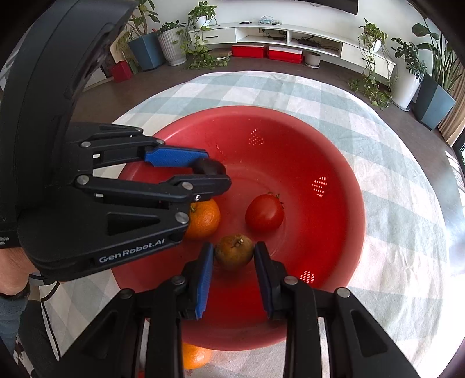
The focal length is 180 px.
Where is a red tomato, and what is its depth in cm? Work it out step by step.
Location: (265, 213)
Edges: (245, 216), (283, 209)
Span in the image = √((283 − 245)² + (216 − 209)²) = 39 px
Real span ≈ 3.2 cm
Depth = focal length × real span ÷ span in the image = 180 × 3.2 ÷ 39 = 14.8 cm
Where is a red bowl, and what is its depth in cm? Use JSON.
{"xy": [267, 150], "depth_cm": 17.3}
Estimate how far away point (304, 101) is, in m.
0.245
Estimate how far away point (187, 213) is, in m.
0.095
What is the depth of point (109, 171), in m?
0.215
